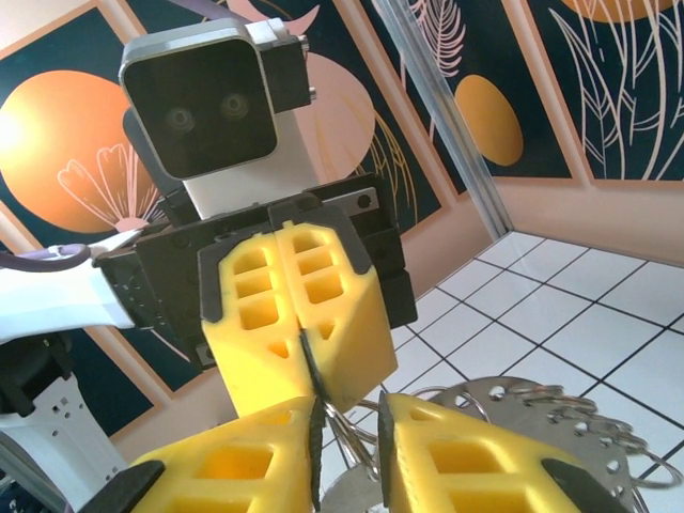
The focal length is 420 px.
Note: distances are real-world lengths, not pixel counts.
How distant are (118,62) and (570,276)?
798mm

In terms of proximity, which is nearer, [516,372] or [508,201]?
[516,372]

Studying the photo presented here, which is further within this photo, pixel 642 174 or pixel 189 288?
pixel 642 174

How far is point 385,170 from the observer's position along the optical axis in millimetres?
842

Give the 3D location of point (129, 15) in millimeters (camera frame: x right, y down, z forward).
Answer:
(-342, -397, 675)

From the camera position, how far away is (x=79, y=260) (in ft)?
0.961

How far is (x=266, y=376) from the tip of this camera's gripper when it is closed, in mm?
25

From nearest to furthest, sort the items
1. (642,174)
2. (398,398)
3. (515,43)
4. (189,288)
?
(398,398) → (189,288) → (642,174) → (515,43)

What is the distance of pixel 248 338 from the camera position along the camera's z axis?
11.0 centimetres

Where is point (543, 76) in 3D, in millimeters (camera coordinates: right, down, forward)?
(283, -259, 587)

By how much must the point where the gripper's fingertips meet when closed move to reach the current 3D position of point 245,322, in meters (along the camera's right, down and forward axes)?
(-0.029, -0.017, 0.025)

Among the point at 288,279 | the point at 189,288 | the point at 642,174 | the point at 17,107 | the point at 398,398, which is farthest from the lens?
the point at 17,107

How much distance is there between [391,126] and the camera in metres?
0.827

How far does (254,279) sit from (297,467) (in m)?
0.073

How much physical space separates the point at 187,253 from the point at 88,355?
74.6 cm

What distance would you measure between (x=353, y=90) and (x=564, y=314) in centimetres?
53.4

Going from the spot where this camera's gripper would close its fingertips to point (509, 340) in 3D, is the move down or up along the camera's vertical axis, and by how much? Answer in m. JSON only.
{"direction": "down", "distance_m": 0.079}

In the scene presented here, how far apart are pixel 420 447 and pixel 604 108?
607 millimetres

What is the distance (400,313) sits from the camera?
0.186 meters

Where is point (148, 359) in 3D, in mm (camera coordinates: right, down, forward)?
(-366, 186, 793)

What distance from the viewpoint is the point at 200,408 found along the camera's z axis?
841 mm

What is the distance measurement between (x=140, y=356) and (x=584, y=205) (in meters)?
0.819

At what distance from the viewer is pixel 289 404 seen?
0.083 metres

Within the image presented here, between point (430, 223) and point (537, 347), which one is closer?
point (537, 347)

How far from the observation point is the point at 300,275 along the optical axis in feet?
0.410

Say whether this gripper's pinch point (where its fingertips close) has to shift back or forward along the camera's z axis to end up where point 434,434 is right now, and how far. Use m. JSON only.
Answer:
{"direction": "back", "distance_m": 0.023}

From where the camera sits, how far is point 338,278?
0.124 meters
